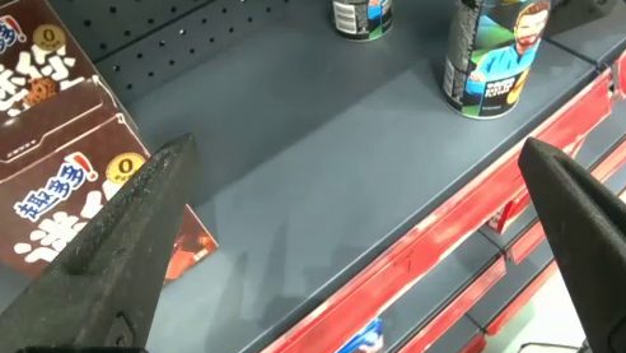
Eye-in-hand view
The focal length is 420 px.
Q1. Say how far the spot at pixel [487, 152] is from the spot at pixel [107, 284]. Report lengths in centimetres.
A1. approx 32.3 cm

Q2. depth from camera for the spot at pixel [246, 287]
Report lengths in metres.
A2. I'd say 0.301 m.

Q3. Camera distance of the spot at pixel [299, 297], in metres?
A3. I'd estimate 0.292 m.

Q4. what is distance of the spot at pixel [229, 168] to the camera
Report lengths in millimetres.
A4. That's 365 mm.

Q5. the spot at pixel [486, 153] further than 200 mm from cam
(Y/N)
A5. Y

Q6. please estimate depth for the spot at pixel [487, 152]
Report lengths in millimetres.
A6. Roughly 340 mm from the viewpoint.

